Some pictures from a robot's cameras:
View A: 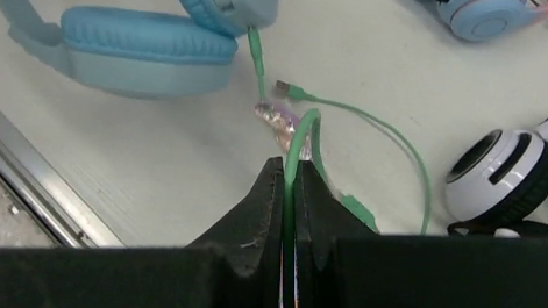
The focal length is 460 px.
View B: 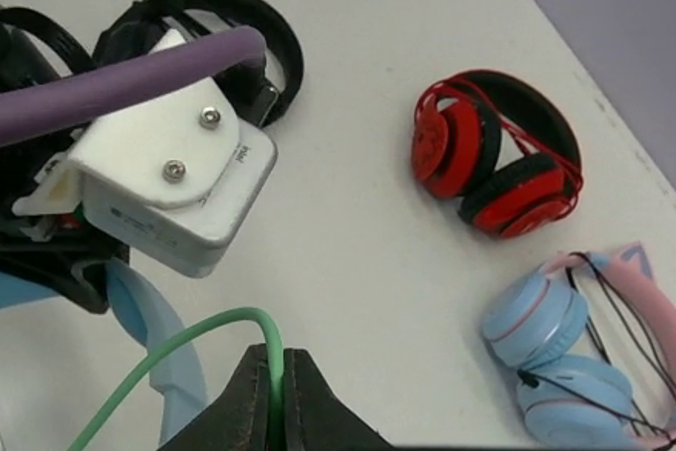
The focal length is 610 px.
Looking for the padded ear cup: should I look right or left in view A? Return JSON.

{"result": "right"}

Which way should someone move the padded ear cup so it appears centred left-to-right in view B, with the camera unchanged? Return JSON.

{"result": "left"}

